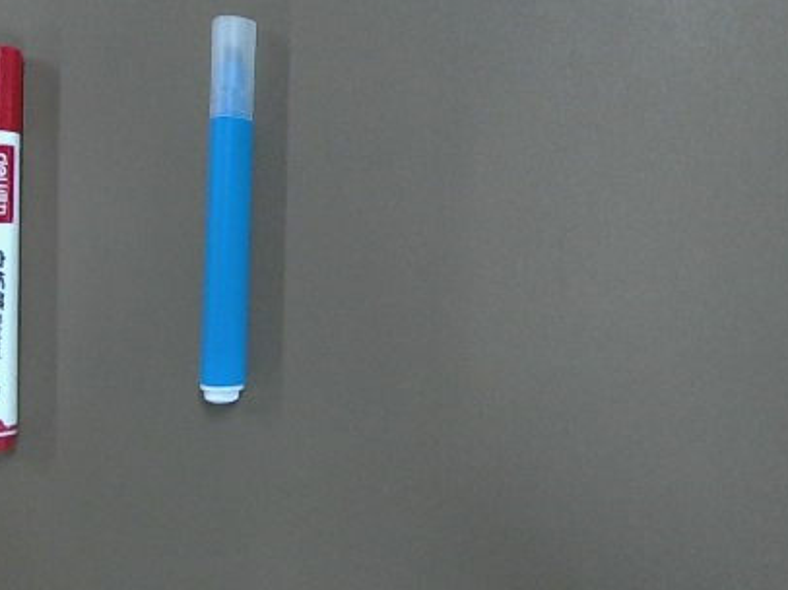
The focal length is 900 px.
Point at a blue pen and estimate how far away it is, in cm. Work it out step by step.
Position in the image: (226, 284)
Edges: (222, 403), (235, 19)
Span in pixels = √((235 − 222)² + (403 − 19)²) = 384 px
True span ≈ 13.3 cm
Distance = focal length × true span / span in pixels = 900 × 13.3 / 384 = 31.2 cm
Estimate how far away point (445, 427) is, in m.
0.307
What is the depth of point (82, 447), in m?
0.323
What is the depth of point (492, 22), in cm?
31.2
